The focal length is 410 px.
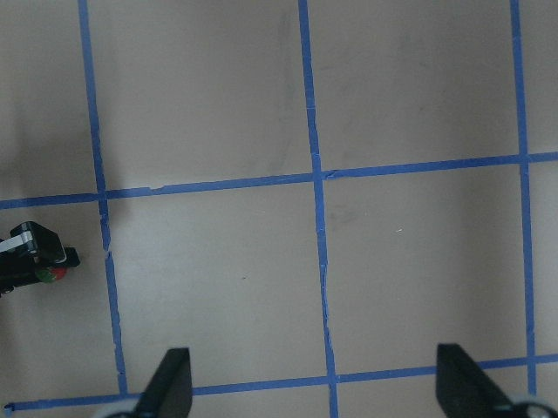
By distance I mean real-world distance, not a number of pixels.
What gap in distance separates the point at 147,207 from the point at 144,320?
0.131 m

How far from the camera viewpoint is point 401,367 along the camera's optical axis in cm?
47.7

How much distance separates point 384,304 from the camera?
1.544 feet

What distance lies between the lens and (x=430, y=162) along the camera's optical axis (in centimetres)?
46.0

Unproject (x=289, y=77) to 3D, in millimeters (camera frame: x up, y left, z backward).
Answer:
(148, -11, -450)

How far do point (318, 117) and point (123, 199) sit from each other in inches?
9.39

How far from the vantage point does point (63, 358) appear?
1.532 ft

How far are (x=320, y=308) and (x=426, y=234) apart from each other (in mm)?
149

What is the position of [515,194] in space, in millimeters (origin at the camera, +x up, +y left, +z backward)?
(18, -271, -464)

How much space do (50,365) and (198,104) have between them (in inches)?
13.65

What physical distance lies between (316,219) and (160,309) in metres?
0.206

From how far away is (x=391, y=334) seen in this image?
0.474 m

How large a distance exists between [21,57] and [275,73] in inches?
11.02

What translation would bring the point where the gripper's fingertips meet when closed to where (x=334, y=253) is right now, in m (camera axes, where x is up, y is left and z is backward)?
(0.008, -0.050, -0.305)

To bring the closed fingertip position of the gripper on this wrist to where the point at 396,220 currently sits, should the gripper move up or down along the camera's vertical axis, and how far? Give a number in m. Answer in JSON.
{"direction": "up", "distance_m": 0.046}

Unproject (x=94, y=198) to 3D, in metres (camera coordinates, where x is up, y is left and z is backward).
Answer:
(0.013, 0.209, -0.455)

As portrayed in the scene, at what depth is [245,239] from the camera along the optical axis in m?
0.462

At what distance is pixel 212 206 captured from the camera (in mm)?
459

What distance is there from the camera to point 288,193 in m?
0.460

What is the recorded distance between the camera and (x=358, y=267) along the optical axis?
46.7 centimetres

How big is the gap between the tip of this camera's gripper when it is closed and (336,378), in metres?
0.349

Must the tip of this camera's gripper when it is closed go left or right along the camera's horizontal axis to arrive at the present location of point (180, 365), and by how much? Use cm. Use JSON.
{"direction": "left", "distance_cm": 4.5}
